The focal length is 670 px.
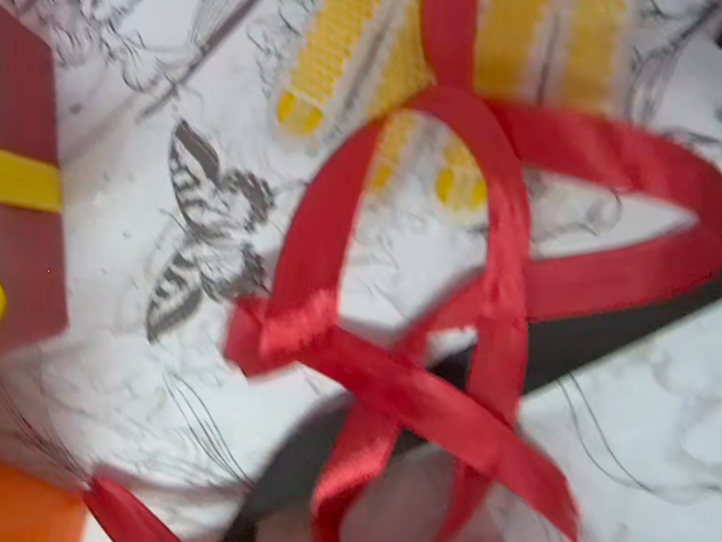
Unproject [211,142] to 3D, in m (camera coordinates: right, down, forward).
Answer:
(-0.067, -0.052, 0.288)

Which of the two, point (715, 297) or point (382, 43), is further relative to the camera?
point (382, 43)

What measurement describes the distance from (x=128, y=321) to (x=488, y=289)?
15.1cm

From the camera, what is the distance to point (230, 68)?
290 millimetres

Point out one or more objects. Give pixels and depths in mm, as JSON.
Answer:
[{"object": "loose red ribbon", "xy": [505, 249], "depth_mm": 256}]

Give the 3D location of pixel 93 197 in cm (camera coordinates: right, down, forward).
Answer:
(-12.5, -3.2, 29.6)

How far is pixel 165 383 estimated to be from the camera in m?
0.282

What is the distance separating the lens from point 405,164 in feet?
0.882

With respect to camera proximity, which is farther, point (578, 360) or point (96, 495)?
point (96, 495)

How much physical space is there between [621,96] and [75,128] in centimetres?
22.5

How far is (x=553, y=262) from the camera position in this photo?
25.9 centimetres

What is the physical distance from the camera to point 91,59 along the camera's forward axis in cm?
30.3

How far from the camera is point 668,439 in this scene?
248mm

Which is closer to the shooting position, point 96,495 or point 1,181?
point 1,181

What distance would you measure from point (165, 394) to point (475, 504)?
0.131 metres

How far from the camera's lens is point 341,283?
27.3 centimetres

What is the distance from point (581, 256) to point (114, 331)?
19.0 centimetres

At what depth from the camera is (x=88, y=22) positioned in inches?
12.02
